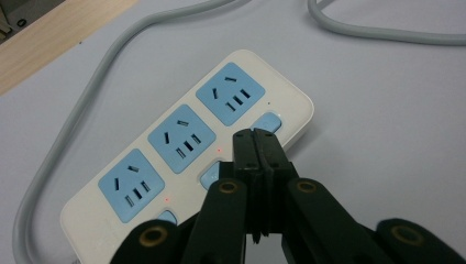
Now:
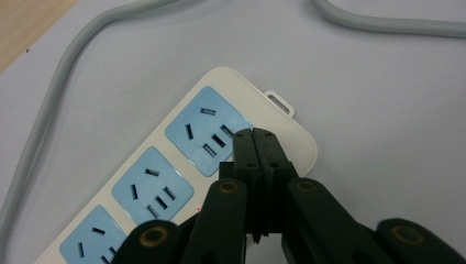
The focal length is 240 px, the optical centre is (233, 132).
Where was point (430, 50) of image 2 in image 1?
[400, 51]
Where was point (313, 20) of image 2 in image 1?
[312, 28]
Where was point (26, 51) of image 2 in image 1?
[80, 43]
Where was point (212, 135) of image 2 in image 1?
[233, 96]
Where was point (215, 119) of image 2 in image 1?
[236, 85]
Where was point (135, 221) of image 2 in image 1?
[166, 161]
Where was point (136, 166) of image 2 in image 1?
[170, 119]
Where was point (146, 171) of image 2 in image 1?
[178, 122]
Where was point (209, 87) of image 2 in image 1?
[232, 63]
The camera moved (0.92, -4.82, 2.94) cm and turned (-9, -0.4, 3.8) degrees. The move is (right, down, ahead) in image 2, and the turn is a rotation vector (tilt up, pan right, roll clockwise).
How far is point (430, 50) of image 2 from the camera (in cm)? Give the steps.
Match in image 1: (400, 51)
Lens distortion: small
Corrected for the turn = (400, 51) rotated by (9, 0.4, -3.8) degrees = (407, -7)
Parallax in y = -7 - 50 = -57 px
Pixels from centre = -7 - 132 = -139 px
Depth = (focal length * move down - pixels from centre * move ahead) / parallax = (240 * (-4.82) - (-139) * 2.94) / (-57) = (-1156.8 - (-408.66)) / (-57) = -748.14 / (-57) = 13.1 cm
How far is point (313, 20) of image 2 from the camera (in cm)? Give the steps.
Match in image 1: (312, 28)
Lens distortion: small
Corrected for the turn = (312, 28) rotated by (9, 0.4, -3.8) degrees = (312, -27)
Parallax in y = -27 - 20 = -47 px
Pixels from centre = -27 - 132 = -159 px
Depth = (focal length * move down - pixels from centre * move ahead) / parallax = (240 * (-4.82) - (-159) * 2.94) / (-47) = (-1156.8 - (-467.46)) / (-47) = -689.34 / (-47) = 14.7 cm
